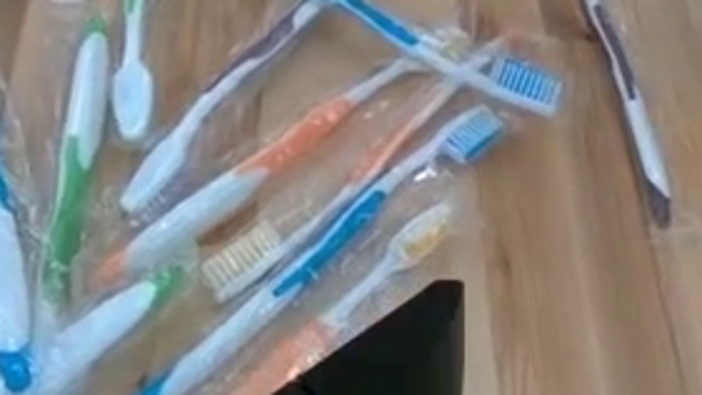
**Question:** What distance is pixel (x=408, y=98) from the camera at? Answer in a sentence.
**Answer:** The range from the camera to pixel (x=408, y=98) is 0.346 m.

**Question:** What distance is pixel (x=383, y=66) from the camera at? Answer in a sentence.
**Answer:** The range from the camera to pixel (x=383, y=66) is 0.353 m.

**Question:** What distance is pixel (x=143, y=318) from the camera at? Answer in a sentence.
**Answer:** The range from the camera to pixel (x=143, y=318) is 0.278 m.

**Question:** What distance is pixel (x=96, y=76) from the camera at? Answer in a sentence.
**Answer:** The range from the camera to pixel (x=96, y=76) is 0.331 m.

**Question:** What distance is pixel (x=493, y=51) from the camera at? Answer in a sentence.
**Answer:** The range from the camera to pixel (x=493, y=51) is 0.363 m.

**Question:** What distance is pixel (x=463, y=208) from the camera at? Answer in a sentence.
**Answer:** The range from the camera to pixel (x=463, y=208) is 0.329 m.

